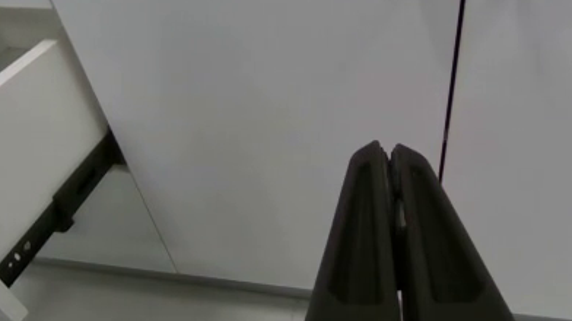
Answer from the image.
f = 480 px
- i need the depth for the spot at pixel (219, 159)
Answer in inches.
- 22.0 inches.
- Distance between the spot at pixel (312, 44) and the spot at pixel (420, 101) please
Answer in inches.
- 4.3 inches.
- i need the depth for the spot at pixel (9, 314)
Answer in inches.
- 18.6 inches.
